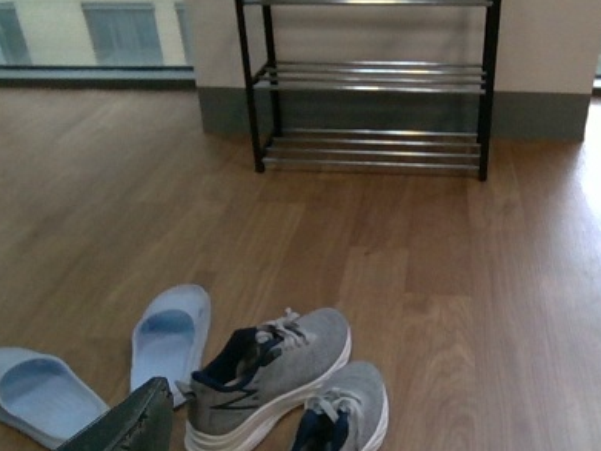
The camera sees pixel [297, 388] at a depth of 70.3 centimetres.
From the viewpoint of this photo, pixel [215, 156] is 142.0 centimetres away.
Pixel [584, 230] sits 104.9 centimetres from the camera.
